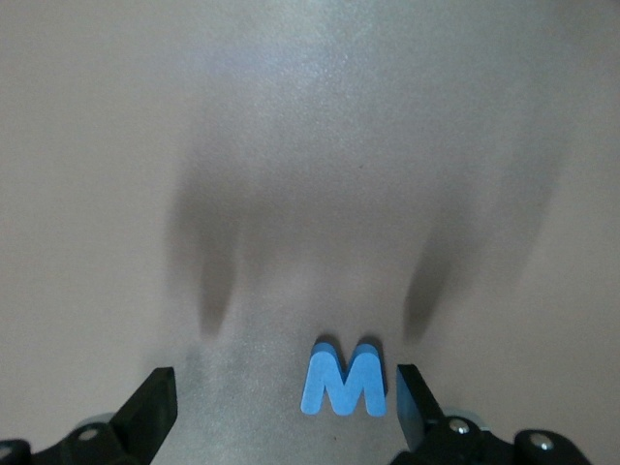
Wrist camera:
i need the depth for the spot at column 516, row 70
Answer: 149 mm.
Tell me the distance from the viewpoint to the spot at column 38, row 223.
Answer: 167 mm.
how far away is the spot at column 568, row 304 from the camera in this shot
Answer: 164 mm.
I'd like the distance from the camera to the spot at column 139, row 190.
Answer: 163 mm.
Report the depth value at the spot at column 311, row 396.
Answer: 170 mm.
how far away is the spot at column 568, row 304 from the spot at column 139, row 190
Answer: 195 mm.
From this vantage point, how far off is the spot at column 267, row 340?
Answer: 172 mm.
